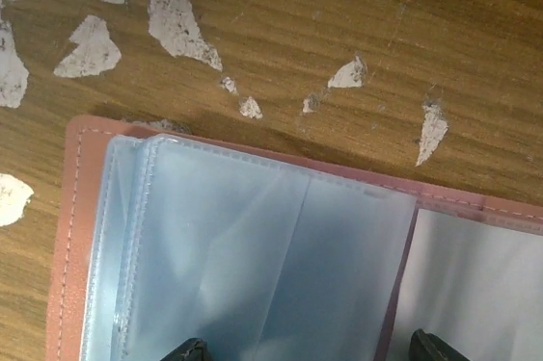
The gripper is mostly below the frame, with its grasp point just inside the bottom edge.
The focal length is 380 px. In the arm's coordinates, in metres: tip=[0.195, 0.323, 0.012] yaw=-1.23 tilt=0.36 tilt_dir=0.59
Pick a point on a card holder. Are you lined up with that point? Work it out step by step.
Card holder: at (264, 258)
Going straight down, the gripper lands at: (312, 358)
Gap right in the picture ≈ -0.011 m
Gap up in the picture ≈ 0.026 m
Picture right, in the arm's axes = (cos(yaw), sin(yaw)) = (cos(-1.23), sin(-1.23)) = (0.334, -0.942)
Picture up, in the arm's axes = (-sin(yaw), cos(yaw)) = (0.942, 0.334)
Move = gap right × picture right + gap up × picture up = -0.011 × (0.334, -0.942) + 0.026 × (0.942, 0.334) = (0.021, 0.019) m
Goal = tip + move = (0.195, 0.323) + (0.021, 0.019) = (0.216, 0.342) m
Distance to move = √(0.021² + 0.019²) = 0.028 m
Lined up (within 0.02 m)? 0.028 ≥ 0.02, so no
